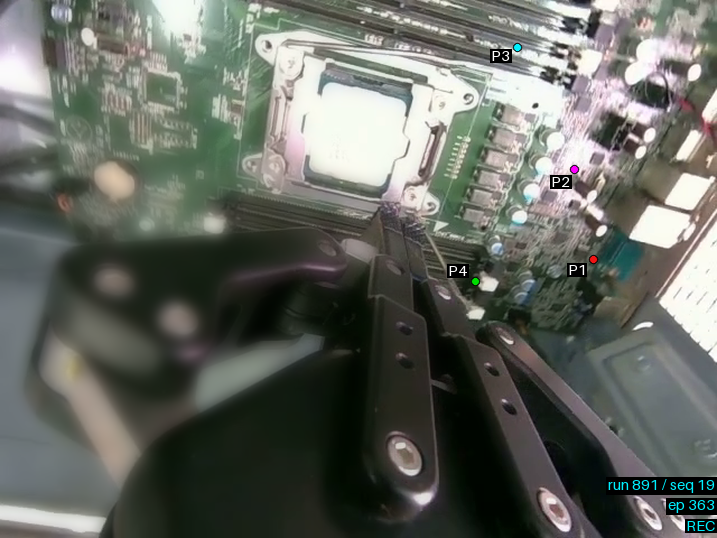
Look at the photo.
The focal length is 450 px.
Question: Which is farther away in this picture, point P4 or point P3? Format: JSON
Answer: {"result": "point P4"}

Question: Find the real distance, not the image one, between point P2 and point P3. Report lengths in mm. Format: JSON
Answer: {"result_mm": 68}

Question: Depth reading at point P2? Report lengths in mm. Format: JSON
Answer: {"result_mm": 222}

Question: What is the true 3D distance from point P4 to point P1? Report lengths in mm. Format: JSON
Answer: {"result_mm": 70}

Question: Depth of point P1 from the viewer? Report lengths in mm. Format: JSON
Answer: {"result_mm": 249}

